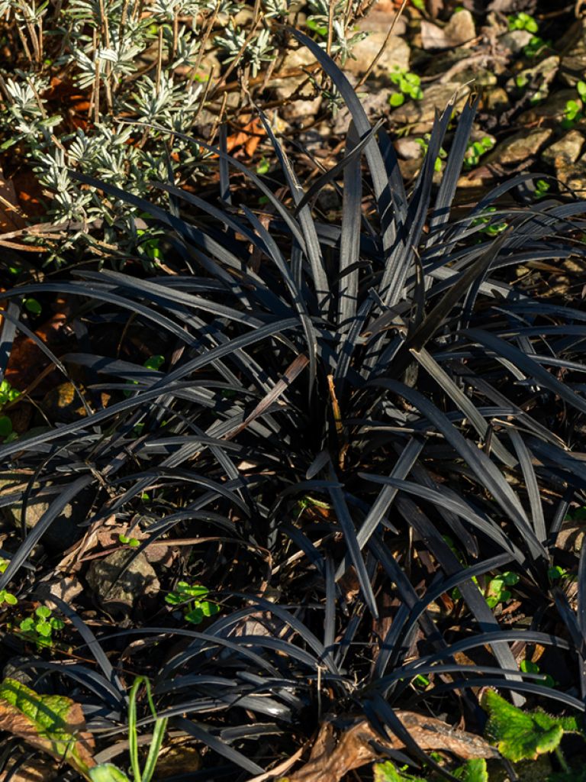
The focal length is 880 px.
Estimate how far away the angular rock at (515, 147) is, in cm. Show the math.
Opposite edges: (486, 162), (552, 133)
Actual span ≈ 28.5 cm
Apparent span = √((552 − 486)² + (162 − 133)²) = 72 px
Depth = focal length × actual span ÷ apparent span = 880 × 28.5 ÷ 72 = 348.3 cm
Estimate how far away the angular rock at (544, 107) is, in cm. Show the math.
Opposite edges: (519, 122), (575, 90)
Actual span ≈ 27.0 cm
Apparent span = √((575 − 519)² + (122 − 90)²) = 64 px
Depth = focal length × actual span ÷ apparent span = 880 × 27.0 ÷ 64 = 371.2 cm
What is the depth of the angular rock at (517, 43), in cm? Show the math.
Opposite edges: (498, 42), (533, 38)
Actual span ≈ 16.0 cm
Apparent span = √((533 − 498)² + (42 − 38)²) = 35 px
Depth = focal length × actual span ÷ apparent span = 880 × 16.0 ÷ 35 = 402.3 cm
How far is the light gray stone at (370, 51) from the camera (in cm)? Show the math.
Opposite edges: (344, 63), (410, 55)
Actual span ≈ 29.9 cm
Apparent span = √((410 − 344)² + (63 − 55)²) = 66 px
Depth = focal length × actual span ÷ apparent span = 880 × 29.9 ÷ 66 = 398.7 cm
